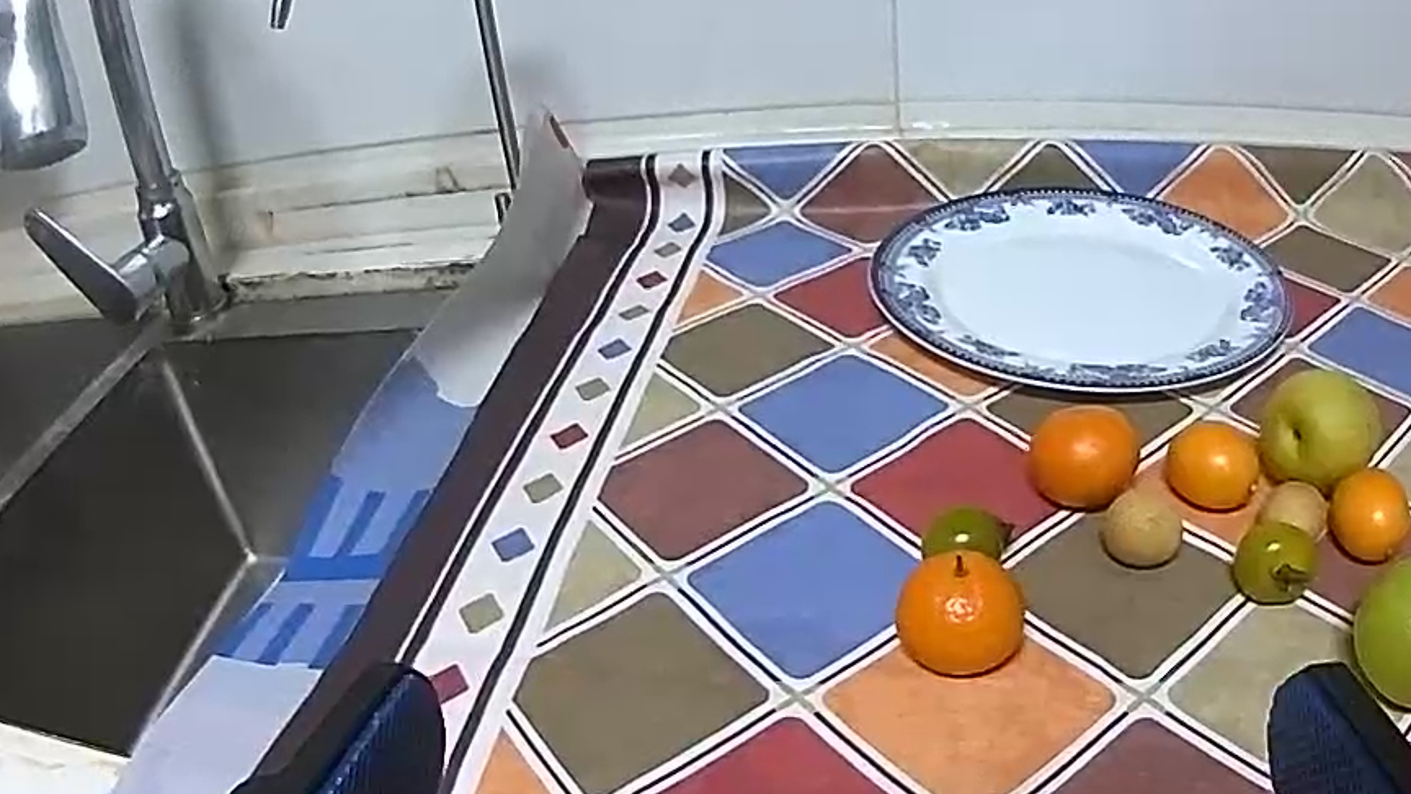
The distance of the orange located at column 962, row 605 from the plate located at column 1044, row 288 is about 25.9 cm.
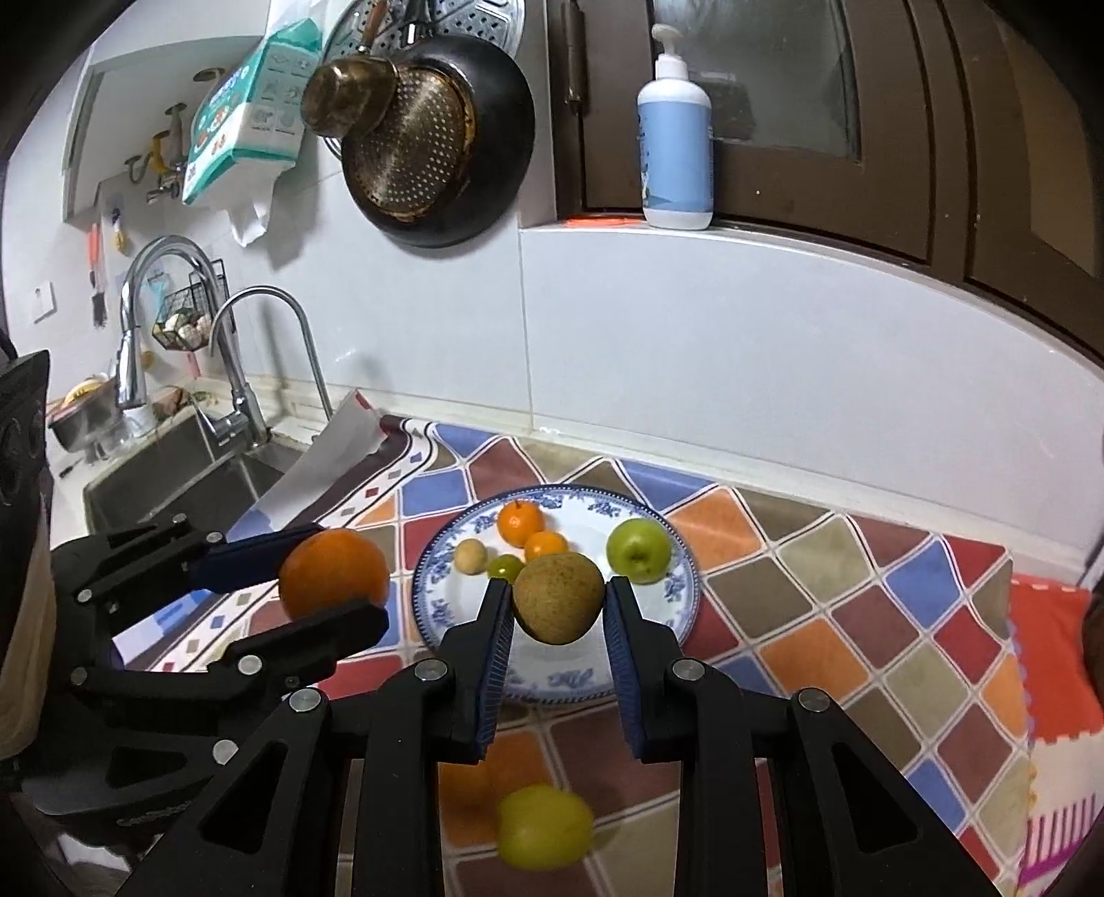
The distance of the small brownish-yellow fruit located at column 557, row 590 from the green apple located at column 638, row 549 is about 19.8 cm.
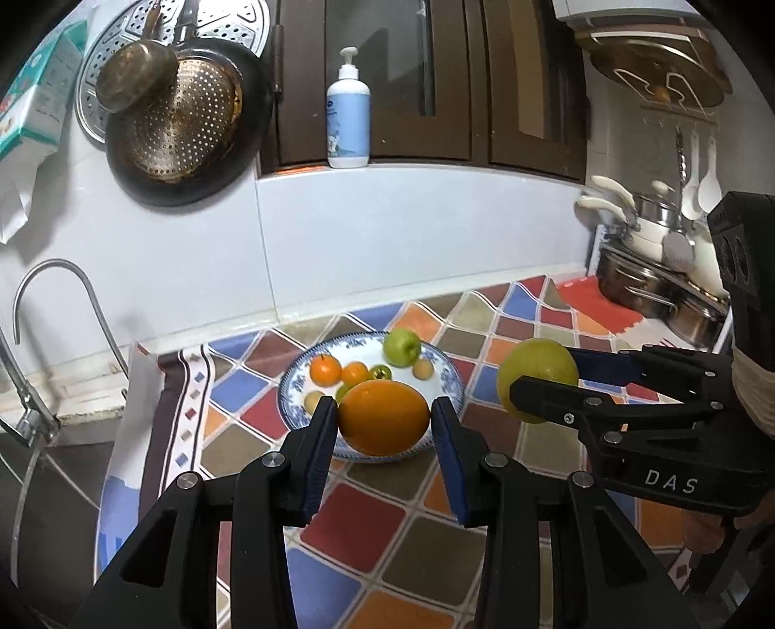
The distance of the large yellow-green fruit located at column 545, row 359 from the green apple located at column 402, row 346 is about 23.6 cm.
